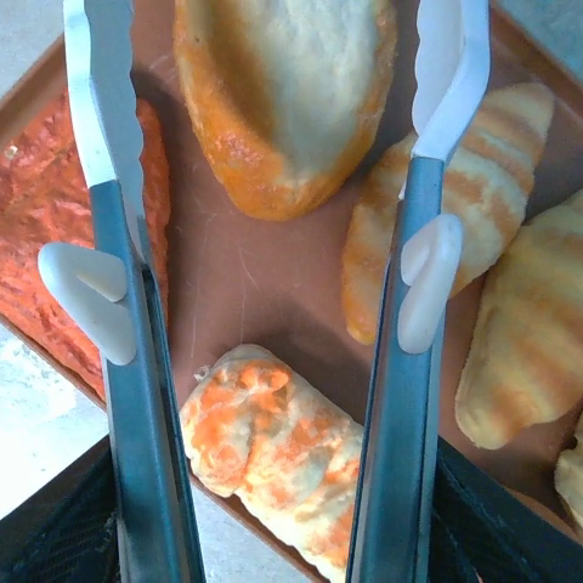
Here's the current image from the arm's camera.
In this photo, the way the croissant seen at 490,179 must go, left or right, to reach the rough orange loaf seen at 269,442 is left.
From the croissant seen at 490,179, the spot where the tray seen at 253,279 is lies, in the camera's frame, 4 in left, 2 in down and 2 in forward.
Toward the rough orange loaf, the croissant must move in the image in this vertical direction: down.
